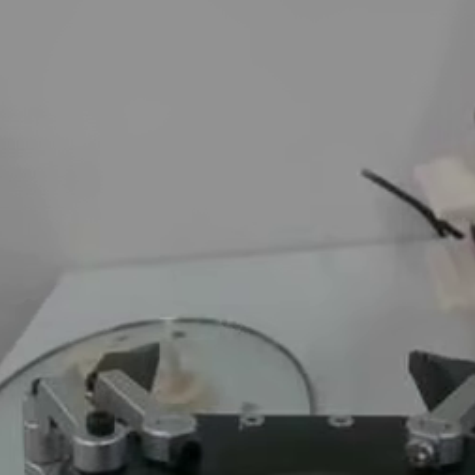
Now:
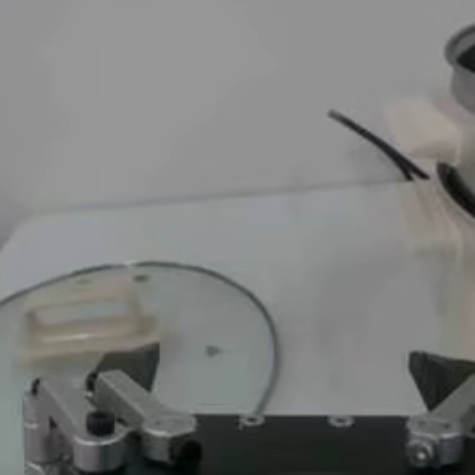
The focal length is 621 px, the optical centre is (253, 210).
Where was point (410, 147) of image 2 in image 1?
[443, 208]
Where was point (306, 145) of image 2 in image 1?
[340, 202]
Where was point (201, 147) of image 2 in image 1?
[237, 205]
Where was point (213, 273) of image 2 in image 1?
[249, 329]
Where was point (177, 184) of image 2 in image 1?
[213, 241]
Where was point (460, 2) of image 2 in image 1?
out of view
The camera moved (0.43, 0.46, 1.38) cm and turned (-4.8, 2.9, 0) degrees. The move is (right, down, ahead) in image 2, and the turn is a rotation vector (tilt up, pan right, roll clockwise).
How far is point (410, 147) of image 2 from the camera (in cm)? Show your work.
Match in image 1: (443, 208)
Lens distortion: small
Corrected for the turn = (443, 208) rotated by (4.8, -2.9, 0) degrees = (410, 156)
Shift in y = 156 - 147 = 9 px, too small to triangulate
Depth ≈ 31.1 cm
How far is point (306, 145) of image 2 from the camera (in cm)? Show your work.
Match in image 1: (340, 202)
Lens distortion: small
Corrected for the turn = (340, 202) rotated by (4.8, -2.9, 0) degrees = (308, 150)
Shift in y = 150 - 145 = 5 px, too small to triangulate
Depth ≈ 69.4 cm
